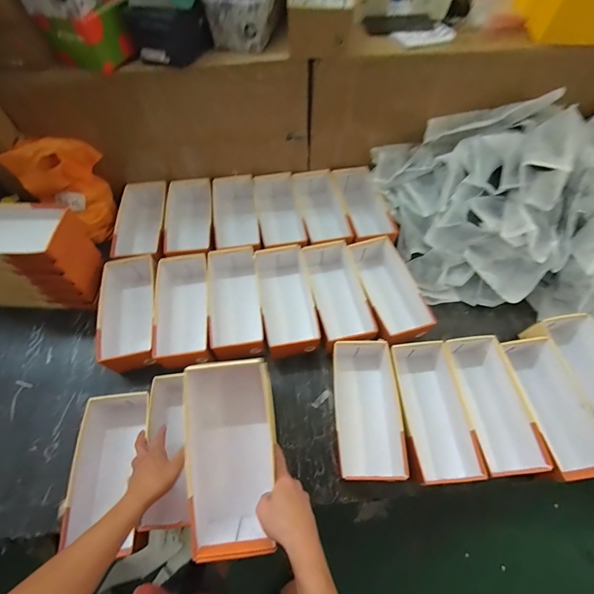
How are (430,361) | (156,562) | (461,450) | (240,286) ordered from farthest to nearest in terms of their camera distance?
(156,562)
(240,286)
(430,361)
(461,450)

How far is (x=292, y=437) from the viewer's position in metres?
0.73

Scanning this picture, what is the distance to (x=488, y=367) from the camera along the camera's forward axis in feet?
2.56

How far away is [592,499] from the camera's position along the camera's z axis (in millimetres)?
1266

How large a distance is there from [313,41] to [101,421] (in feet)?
3.17

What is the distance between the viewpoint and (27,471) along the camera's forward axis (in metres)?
0.69

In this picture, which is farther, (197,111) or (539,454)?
(197,111)

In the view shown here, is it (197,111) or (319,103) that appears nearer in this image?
(319,103)

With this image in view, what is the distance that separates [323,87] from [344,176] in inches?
11.30

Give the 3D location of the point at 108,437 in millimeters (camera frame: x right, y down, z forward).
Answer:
(-417, 310, 706)

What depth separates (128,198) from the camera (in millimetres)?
971

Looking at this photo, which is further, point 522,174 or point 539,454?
point 522,174

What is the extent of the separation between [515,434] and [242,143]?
112.7 cm

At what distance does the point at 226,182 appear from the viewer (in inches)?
41.03

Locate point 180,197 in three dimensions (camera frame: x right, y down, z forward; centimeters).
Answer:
(-37.2, -31.7, 102.3)

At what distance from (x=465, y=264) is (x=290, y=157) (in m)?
0.67

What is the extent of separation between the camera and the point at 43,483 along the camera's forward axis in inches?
26.99

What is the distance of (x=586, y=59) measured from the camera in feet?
2.90

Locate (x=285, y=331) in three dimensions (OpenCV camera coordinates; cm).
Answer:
(-3.5, 10.0, 93.3)

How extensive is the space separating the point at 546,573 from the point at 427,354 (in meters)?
1.25

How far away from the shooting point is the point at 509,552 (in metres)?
1.36

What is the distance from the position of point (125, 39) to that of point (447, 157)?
2.779 feet

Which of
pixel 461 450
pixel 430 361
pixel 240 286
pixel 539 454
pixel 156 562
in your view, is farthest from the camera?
pixel 156 562
